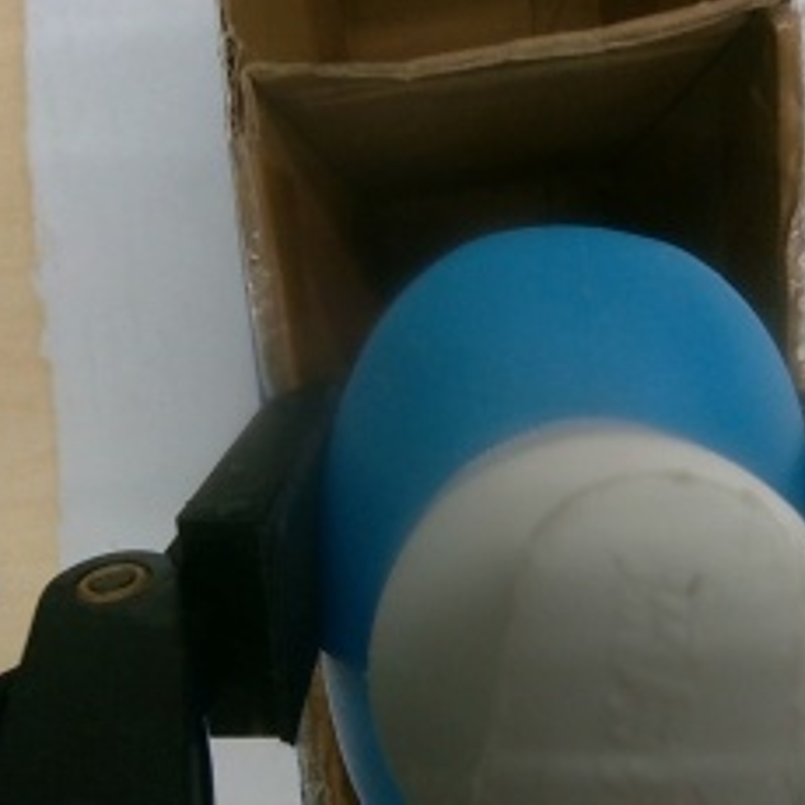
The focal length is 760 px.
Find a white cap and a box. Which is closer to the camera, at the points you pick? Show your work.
White cap: pixel (614, 649), depth ≈ 5.5 cm
Box: pixel (470, 99), depth ≈ 15.8 cm
Comparison: 5.5 < 15.8
Closer to the camera: white cap
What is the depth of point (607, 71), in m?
0.15
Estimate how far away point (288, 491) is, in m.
0.08
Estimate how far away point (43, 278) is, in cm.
31.2
